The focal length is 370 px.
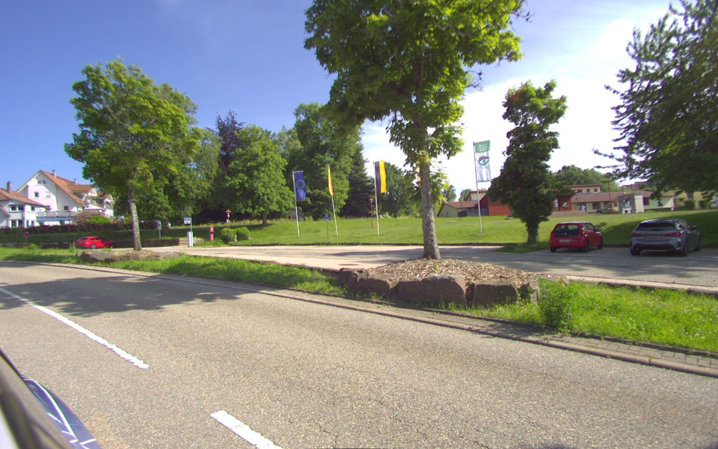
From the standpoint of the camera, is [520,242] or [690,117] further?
[520,242]

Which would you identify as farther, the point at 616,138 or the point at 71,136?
the point at 616,138

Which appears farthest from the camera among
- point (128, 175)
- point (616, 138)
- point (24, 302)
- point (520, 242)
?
point (520, 242)

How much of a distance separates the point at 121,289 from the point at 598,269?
13.9 metres

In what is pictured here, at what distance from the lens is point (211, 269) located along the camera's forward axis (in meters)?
11.9

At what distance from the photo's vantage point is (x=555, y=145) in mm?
19521

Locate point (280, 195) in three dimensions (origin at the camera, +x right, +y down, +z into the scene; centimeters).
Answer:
(-1049, -386, 5345)

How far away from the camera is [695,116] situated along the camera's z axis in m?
17.4

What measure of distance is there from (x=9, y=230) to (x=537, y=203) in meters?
75.4

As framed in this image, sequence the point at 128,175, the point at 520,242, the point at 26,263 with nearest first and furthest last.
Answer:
the point at 128,175 → the point at 26,263 → the point at 520,242

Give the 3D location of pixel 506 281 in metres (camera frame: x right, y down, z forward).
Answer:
(2.54, 0.95, 6.20)

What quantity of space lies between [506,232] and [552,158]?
7.44 metres

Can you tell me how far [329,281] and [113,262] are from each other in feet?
35.1

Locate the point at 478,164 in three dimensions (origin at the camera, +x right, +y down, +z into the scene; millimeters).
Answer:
(9748, -4465, 29131)

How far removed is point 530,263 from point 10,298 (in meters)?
15.9

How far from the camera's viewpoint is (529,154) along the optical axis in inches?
784

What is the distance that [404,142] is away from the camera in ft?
28.7

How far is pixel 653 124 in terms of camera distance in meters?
17.6

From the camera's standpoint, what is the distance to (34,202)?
3102 inches

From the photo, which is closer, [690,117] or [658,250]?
[658,250]

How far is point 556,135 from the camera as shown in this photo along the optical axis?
66.8 feet

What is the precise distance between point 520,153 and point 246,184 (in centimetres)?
3651

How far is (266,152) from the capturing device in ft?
172
